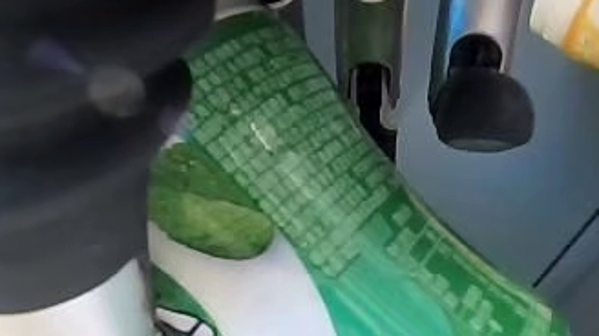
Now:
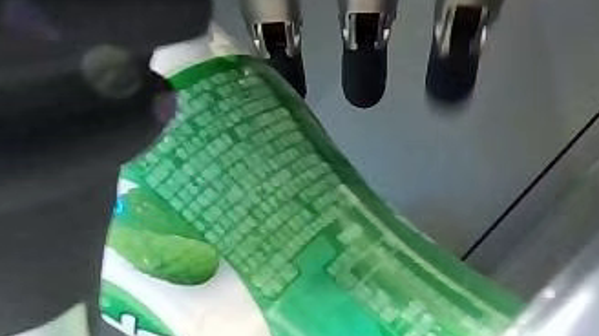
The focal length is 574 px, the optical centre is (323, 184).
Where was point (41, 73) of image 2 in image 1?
on the gripper
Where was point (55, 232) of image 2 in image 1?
on the gripper
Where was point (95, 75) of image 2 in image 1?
on the gripper
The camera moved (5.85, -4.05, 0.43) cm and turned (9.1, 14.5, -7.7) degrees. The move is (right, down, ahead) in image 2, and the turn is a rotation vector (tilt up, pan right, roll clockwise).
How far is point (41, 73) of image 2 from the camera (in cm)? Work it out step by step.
Same point in image 1: it moves with the camera, so can't triangulate
Depth by eye ~ 5.0 cm
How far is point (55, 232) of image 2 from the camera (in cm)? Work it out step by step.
Same point in image 1: it moves with the camera, so can't triangulate
Depth by eye ~ 6.0 cm
